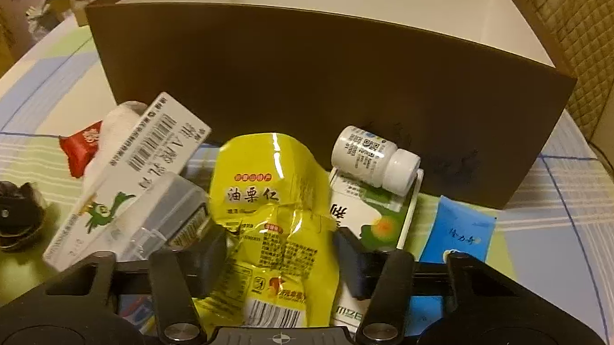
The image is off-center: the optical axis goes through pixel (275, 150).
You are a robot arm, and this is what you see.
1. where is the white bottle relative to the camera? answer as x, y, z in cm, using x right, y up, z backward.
(4.6, -0.1, -18.0)
